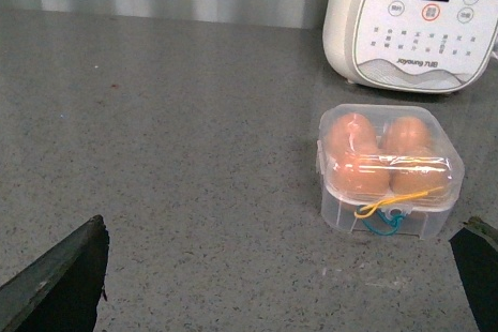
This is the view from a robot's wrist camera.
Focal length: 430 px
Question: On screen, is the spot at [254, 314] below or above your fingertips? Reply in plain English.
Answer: In the photo, the spot at [254, 314] is below the fingertips.

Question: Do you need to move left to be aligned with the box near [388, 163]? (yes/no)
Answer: No.

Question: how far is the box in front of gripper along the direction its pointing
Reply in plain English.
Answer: The remaining forward travel before the fingers are even with the box is 6.9 inches.

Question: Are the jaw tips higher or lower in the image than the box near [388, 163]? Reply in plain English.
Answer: The jaw tips are lower in the image.

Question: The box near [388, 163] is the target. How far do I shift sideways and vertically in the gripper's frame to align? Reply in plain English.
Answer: The sideways and vertical offset from the gripper's axis to the box near [388, 163] is 3.7 inches to the right and 3.7 inches down.

